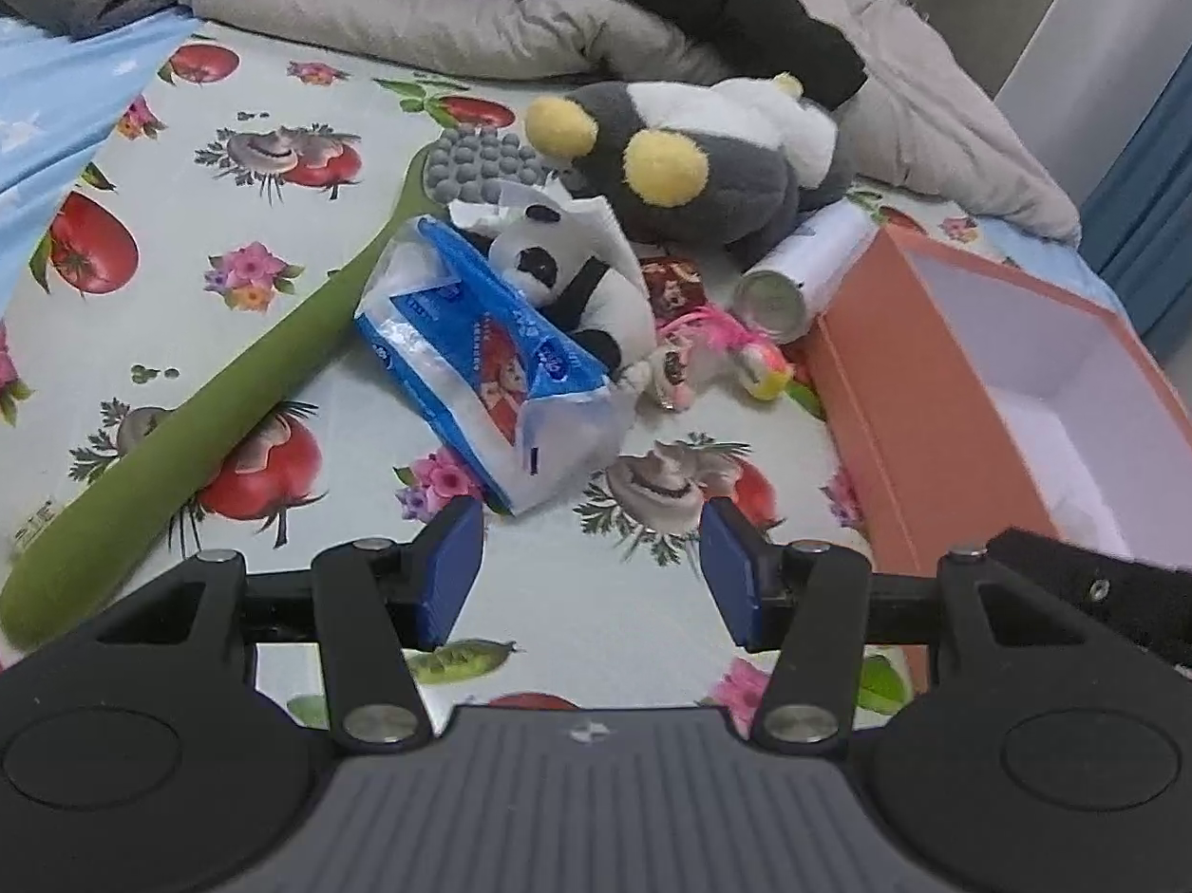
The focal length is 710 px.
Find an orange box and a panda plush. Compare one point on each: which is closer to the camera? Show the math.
Orange box: pixel (987, 399), depth ≈ 33.2 cm
Panda plush: pixel (544, 254), depth ≈ 38.1 cm
Depths: 33.2 < 38.1
Closer: orange box
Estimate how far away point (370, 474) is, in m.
0.327
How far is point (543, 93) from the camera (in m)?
0.666
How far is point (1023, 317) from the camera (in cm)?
51.2
